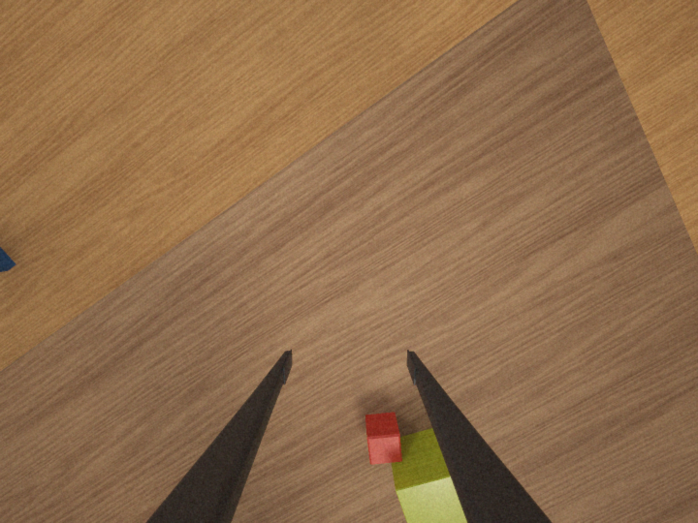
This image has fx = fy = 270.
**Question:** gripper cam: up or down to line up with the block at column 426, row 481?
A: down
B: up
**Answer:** A

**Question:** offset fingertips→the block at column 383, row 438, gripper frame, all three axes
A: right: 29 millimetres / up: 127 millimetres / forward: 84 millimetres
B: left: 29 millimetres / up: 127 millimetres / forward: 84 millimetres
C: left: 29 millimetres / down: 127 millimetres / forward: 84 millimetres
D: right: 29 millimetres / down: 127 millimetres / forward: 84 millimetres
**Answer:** D

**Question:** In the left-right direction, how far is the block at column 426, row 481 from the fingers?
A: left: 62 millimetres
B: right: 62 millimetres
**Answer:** B

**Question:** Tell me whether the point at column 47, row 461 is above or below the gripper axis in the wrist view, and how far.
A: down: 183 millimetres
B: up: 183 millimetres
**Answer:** A

